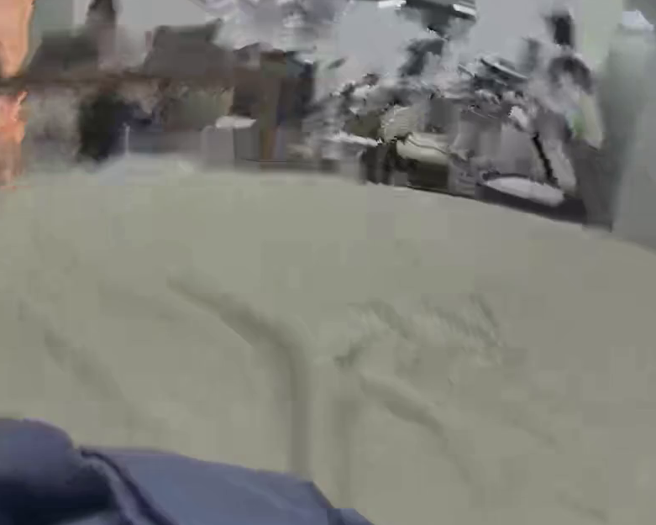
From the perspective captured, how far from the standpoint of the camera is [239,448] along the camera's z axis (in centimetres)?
26.4

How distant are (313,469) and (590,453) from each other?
20.6 cm

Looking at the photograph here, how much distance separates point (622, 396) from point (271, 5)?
8.006 meters

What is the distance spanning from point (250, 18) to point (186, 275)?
7751 millimetres

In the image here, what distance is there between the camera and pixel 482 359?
15.86 inches

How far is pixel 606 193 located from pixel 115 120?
3146mm

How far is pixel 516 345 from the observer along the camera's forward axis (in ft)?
1.445

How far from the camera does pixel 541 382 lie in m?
0.381

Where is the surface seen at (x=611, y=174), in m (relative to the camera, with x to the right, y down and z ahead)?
(1.982, -0.744, 3.074)

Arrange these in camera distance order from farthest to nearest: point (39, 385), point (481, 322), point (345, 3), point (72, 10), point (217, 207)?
point (345, 3)
point (72, 10)
point (217, 207)
point (481, 322)
point (39, 385)

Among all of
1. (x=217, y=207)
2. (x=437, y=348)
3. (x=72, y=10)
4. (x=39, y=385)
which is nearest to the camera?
(x=39, y=385)

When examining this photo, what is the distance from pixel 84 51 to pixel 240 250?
1.839m

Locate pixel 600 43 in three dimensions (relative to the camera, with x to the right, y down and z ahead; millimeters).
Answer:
(2042, -1839, 3192)

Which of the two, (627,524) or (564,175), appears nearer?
(627,524)

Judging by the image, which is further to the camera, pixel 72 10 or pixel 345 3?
pixel 345 3

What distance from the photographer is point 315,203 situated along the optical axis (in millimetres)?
889

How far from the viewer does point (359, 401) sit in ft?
1.060

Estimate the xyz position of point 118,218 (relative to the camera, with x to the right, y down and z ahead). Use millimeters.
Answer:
(-317, -80, 698)

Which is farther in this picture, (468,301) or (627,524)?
(468,301)

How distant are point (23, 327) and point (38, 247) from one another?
0.241m

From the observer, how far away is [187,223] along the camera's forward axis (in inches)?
27.15

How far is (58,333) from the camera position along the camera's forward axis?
36.7 centimetres

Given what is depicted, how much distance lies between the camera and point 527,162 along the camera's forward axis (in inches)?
140.39
